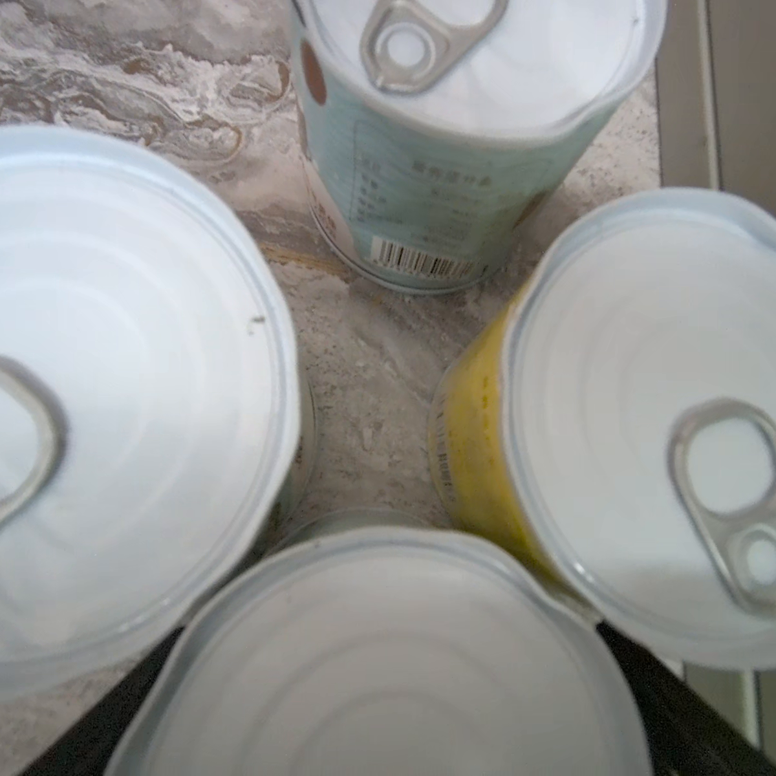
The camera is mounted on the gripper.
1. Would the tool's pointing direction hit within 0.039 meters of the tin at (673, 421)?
no
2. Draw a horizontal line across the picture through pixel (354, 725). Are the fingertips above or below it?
above
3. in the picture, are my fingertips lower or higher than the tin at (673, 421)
lower
